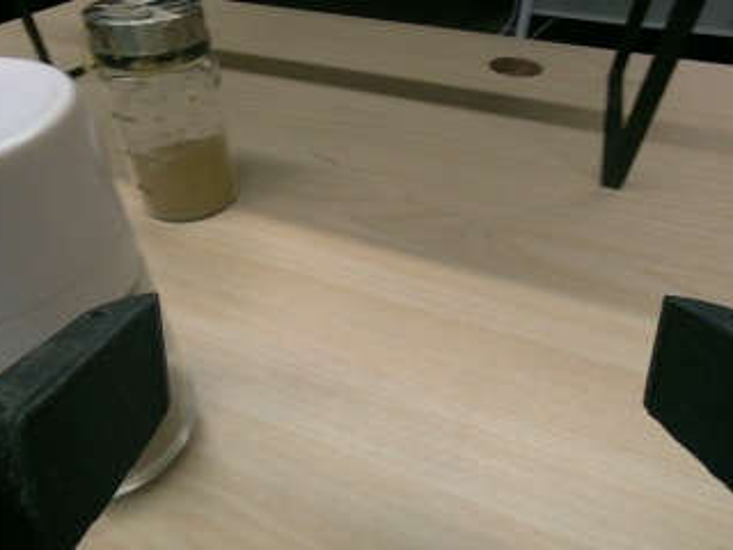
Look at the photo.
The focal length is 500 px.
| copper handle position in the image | Not in frame. |
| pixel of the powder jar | (166, 108) |
